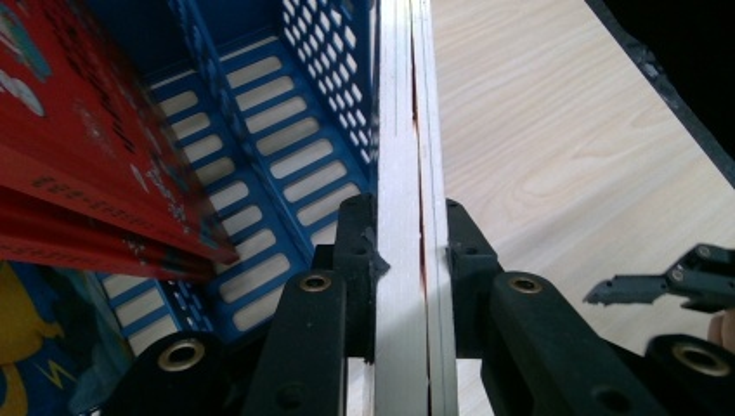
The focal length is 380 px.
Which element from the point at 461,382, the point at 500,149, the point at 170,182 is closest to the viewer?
the point at 170,182

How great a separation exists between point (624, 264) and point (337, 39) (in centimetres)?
32.6

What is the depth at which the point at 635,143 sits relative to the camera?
0.386 m

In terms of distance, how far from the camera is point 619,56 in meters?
0.413

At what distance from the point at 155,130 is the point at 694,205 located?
0.488 metres

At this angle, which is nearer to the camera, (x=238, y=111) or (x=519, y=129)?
(x=238, y=111)

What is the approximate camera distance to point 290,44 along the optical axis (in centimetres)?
33.3

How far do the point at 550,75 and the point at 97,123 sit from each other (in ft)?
1.326

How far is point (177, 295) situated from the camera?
228 millimetres

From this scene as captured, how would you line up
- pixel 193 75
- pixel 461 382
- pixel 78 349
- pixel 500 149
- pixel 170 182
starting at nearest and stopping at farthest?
pixel 170 182
pixel 78 349
pixel 461 382
pixel 193 75
pixel 500 149

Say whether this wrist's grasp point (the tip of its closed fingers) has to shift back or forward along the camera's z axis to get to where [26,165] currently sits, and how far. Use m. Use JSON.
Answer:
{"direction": "back", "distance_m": 0.030}

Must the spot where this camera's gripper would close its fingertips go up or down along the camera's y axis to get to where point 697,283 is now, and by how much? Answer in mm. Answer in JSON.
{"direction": "down", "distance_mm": 36}

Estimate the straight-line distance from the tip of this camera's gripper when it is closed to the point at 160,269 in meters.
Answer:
0.141

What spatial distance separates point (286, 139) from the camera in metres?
0.333

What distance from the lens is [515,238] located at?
1.121ft

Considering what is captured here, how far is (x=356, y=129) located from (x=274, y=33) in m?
0.140

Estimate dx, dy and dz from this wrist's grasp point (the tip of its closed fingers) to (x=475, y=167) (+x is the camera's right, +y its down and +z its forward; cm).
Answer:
(9.3, -4.4, 24.2)

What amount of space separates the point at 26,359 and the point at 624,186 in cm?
47.3

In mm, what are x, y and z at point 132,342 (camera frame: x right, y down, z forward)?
(-171, 100, 274)

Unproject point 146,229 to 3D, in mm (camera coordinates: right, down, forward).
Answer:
(-86, 9, 147)

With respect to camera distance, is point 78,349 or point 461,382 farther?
point 461,382

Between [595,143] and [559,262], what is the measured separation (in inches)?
5.30

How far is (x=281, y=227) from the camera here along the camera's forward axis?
31.0 cm

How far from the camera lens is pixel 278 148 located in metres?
0.329

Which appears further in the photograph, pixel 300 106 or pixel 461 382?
pixel 300 106

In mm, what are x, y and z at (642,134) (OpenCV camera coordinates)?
(290, -76, 391)

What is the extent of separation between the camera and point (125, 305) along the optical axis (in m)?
0.280
